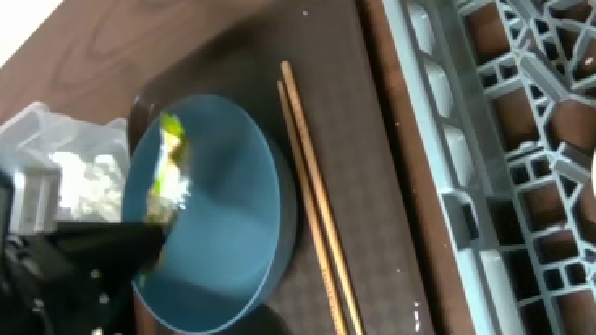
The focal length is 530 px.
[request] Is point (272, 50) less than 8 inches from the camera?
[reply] No
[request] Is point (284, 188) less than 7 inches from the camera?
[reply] No
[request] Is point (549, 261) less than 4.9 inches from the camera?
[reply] No
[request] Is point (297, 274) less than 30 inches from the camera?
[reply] Yes
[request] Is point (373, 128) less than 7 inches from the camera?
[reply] No
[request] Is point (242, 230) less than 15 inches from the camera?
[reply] No
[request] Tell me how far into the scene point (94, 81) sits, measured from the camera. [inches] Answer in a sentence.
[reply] The camera sees point (94, 81) at a depth of 26.2 inches.
